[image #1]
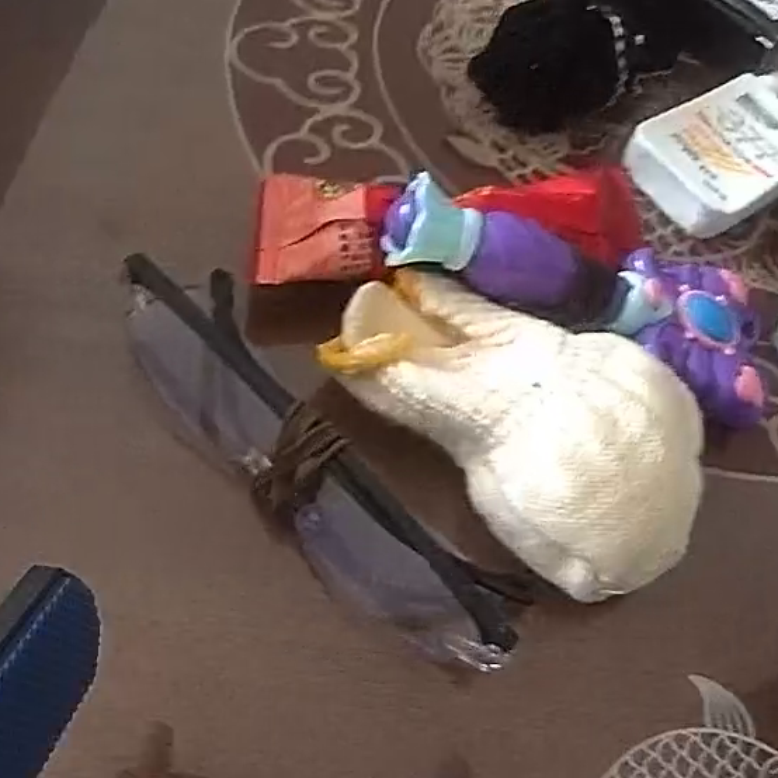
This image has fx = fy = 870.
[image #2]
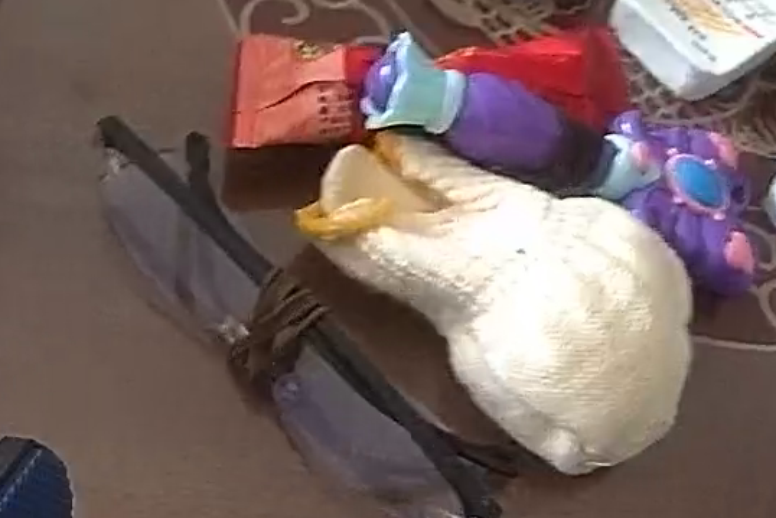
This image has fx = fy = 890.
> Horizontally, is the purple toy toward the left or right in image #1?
right
